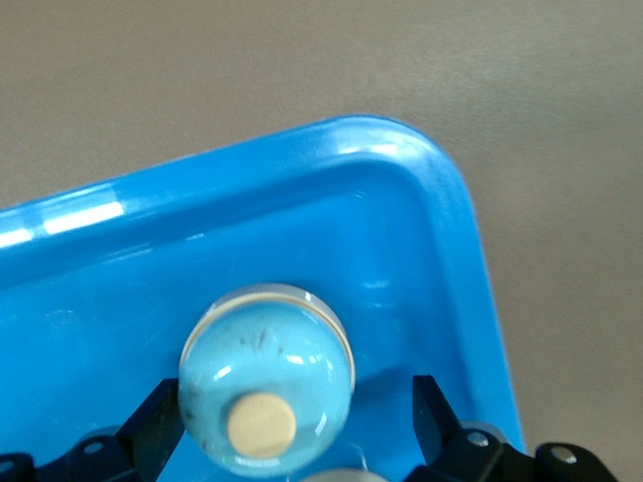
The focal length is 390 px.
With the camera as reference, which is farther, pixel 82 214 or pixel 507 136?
pixel 507 136

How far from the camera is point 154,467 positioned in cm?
12.2

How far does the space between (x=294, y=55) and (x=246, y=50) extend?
0.057 ft

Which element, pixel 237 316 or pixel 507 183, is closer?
pixel 237 316

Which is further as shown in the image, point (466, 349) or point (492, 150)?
point (492, 150)

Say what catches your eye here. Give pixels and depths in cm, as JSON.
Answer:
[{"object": "blue bell", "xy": [267, 377], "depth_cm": 11.5}]

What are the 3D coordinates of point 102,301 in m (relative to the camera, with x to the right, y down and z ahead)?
(-0.082, 0.022, 0.144)

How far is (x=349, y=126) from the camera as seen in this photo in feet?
0.373

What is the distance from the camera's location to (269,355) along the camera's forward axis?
116mm

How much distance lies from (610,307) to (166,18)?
0.677 feet

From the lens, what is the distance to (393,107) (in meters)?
0.144

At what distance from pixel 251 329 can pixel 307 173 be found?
51 millimetres

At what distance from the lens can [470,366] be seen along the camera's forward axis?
0.125 meters

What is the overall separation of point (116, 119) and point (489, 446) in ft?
0.516

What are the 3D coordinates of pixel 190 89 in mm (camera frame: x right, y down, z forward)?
(-48, -55, 139)

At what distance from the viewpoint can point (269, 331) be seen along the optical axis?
0.118 metres

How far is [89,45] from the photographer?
0.441ft

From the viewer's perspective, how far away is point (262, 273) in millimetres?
146
